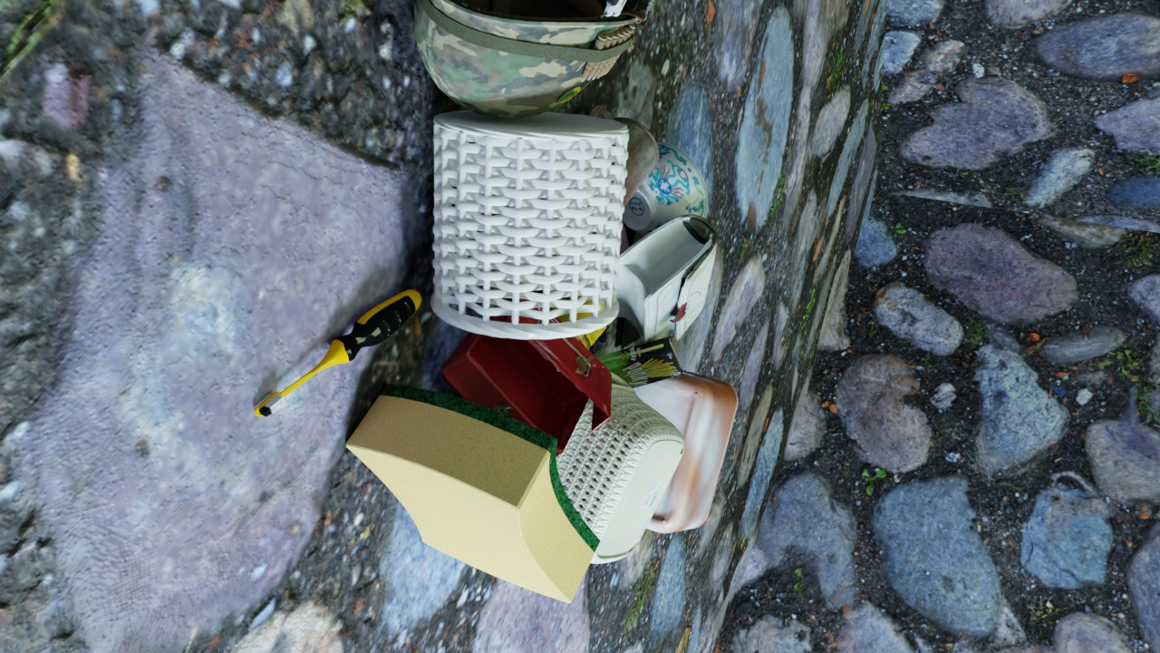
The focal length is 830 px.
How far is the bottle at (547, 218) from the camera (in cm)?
100.6
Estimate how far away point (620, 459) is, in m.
1.067
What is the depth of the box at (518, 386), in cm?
91.1
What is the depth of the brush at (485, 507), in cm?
84.7
